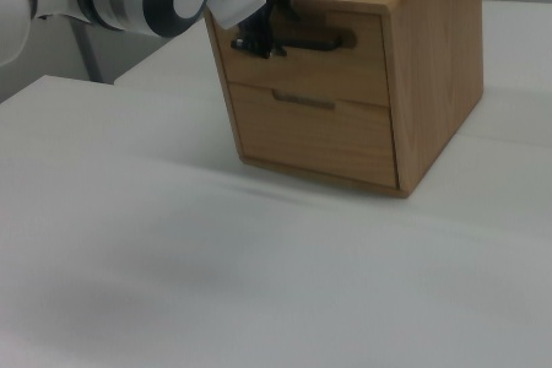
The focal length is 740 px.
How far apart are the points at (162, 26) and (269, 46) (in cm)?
25.5
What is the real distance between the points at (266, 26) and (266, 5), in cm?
2.9
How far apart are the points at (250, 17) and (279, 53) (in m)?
0.098
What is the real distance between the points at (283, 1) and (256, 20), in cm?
6.8
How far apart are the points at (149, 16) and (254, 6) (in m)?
0.140
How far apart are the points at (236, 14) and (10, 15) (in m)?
0.307
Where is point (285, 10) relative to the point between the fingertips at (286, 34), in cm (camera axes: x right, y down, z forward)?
0.0, -3.2, -1.9
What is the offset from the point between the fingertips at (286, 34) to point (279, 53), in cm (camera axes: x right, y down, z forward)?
-0.9, 3.0, -2.1
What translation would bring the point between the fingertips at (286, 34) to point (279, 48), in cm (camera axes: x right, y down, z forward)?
-0.8, 2.4, -3.1
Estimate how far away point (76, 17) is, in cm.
85.1
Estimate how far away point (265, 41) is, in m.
1.044
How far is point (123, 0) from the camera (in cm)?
79.5
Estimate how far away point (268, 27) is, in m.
1.019
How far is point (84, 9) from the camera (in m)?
0.835
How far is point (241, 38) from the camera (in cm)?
99.5
